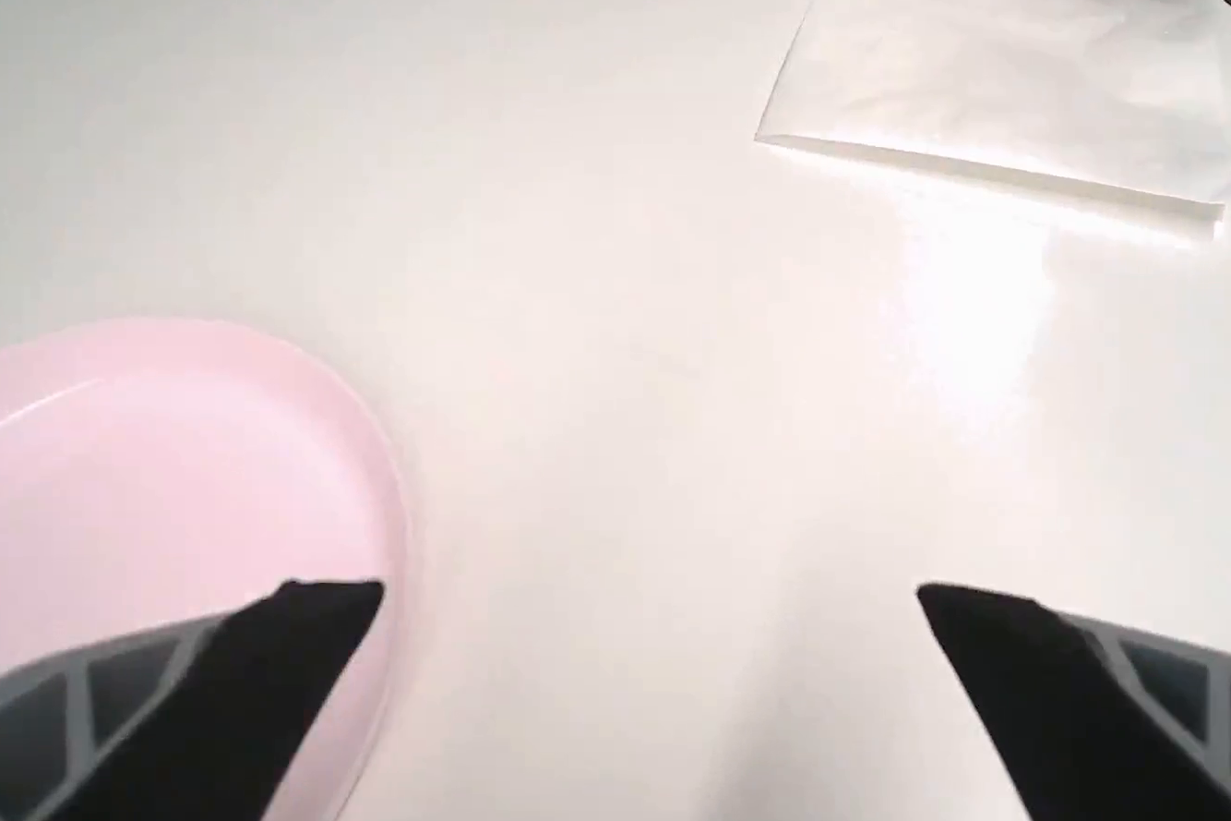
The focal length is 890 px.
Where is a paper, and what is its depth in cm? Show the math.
Location: (1071, 85)
Edges: (798, 32), (1222, 100)
Size in pixels = sqrt((1222 - 798)^2 + (100 - 32)^2) = 429 px
Real size ≈ 17.2 cm
Distance from the camera = focal length * real size / size in pixels = 890 * 17.2 / 429 = 35.7 cm
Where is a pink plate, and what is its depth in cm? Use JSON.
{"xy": [104, 479], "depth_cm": 23.2}
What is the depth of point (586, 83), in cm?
35.8
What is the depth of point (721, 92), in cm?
34.9
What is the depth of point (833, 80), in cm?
34.3
